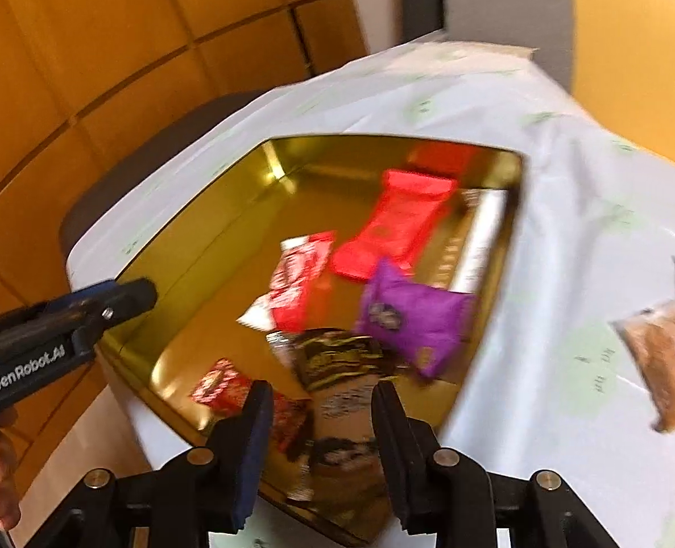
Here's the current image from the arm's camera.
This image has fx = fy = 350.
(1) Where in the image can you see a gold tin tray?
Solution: <187, 265>
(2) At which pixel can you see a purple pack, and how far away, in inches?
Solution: <412, 322>, 6.9 in
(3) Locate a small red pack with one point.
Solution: <219, 387>
